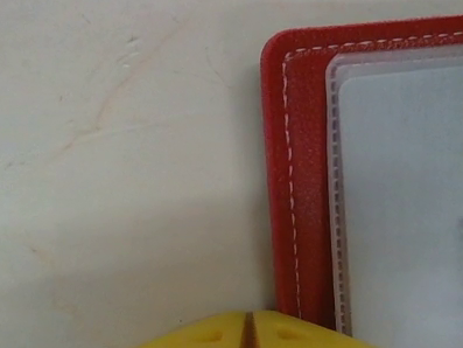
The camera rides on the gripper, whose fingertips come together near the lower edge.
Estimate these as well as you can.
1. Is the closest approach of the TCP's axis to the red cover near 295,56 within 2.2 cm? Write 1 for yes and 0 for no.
0
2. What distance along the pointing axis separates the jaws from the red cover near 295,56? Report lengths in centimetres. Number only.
0.8
